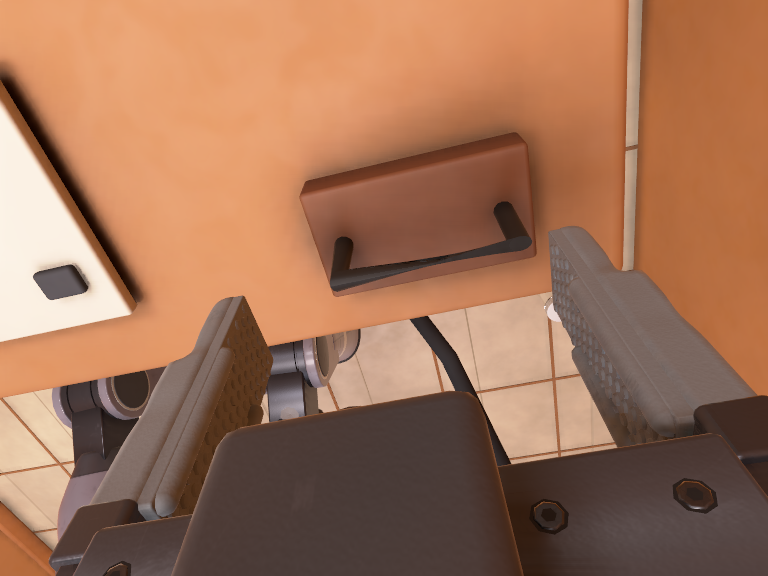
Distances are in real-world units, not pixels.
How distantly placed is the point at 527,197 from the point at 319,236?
8.5cm

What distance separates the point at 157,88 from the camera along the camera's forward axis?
0.189 m

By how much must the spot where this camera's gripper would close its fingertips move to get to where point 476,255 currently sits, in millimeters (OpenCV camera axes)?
(27, -15, 15)

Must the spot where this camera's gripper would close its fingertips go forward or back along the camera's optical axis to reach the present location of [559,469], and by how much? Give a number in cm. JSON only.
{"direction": "back", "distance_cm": 9.0}

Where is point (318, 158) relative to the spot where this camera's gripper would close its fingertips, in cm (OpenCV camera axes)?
(-3.2, -5.7, 4.5)

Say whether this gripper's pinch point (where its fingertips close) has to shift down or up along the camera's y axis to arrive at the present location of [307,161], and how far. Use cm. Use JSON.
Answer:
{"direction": "up", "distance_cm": 5.6}

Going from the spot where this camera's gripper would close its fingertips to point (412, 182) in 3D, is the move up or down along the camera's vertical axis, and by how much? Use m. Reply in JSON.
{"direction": "up", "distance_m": 0.045}

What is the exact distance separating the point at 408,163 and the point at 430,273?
4.7cm

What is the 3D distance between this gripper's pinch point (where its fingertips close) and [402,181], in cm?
5.5

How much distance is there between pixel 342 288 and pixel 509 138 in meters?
0.087

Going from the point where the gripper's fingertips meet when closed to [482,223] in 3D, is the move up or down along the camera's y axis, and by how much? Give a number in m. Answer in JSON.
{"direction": "up", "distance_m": 0.030}

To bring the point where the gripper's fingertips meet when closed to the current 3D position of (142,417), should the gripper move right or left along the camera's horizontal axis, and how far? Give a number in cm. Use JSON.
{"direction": "left", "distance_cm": 6.2}

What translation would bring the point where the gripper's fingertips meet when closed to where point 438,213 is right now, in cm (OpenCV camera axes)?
(1.7, -3.4, 3.9)

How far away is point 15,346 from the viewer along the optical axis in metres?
0.256

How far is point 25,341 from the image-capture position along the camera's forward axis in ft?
0.833

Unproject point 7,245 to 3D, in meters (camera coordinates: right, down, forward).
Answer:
(-0.161, -0.018, 0.210)

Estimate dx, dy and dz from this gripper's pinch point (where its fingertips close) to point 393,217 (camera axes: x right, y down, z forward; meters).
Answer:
(-0.001, -0.032, 0.040)

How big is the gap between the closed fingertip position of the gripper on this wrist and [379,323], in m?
0.092

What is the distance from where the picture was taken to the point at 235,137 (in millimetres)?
199

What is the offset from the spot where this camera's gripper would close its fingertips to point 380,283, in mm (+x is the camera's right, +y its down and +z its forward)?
(-7, -6, 56)
